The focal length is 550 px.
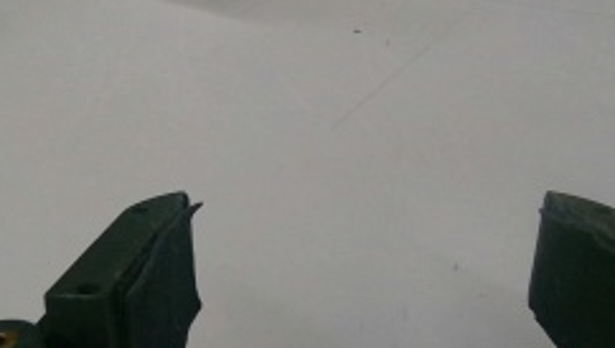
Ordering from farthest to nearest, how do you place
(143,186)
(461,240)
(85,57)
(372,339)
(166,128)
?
(85,57) > (166,128) > (143,186) > (461,240) > (372,339)

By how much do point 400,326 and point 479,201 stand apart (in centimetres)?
5.5

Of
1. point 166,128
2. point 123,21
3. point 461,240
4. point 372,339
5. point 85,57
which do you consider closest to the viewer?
point 372,339

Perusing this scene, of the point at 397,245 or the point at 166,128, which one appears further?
the point at 166,128

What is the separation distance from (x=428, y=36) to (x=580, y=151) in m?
0.106

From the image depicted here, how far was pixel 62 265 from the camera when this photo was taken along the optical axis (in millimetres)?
187

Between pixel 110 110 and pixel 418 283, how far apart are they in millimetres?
174

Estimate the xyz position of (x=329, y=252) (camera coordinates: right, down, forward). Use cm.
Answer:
(0.7, 2.5, 17.2)

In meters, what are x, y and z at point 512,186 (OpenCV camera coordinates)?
(0.068, 0.004, 0.182)

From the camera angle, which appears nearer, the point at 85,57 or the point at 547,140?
the point at 547,140

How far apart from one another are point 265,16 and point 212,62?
5.3 centimetres

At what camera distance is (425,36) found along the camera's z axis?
271 millimetres

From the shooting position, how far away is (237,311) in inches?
6.31

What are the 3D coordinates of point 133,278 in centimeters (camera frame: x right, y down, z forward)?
(-2.3, 1.4, 7.4)

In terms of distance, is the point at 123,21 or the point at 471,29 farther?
the point at 123,21

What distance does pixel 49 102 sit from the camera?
27.8 centimetres

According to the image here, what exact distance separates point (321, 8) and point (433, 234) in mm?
185

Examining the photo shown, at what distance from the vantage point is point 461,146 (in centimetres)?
20.3

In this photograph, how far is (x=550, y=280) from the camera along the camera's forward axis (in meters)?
0.092

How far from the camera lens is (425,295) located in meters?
0.154

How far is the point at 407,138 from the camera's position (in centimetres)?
21.1

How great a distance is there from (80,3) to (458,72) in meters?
0.267

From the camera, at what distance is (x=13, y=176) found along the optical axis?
233 mm
